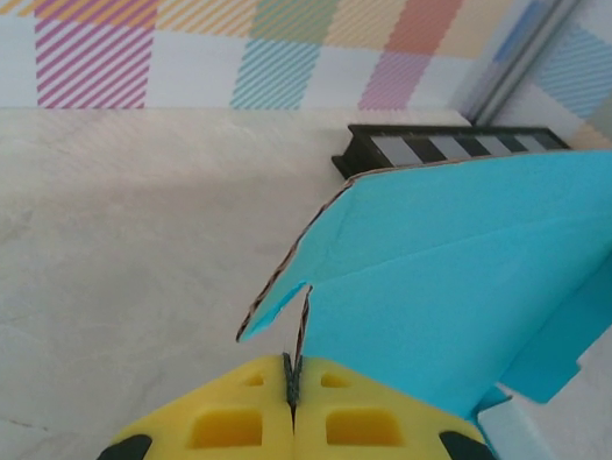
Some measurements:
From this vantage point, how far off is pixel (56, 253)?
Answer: 281mm
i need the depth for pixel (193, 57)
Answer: 400mm
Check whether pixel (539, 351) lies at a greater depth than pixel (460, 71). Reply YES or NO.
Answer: NO
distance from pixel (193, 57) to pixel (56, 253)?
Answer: 214mm
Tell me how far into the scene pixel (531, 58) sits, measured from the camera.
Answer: 626mm
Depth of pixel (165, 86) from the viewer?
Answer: 408mm
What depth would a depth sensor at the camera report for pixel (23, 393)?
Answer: 223mm
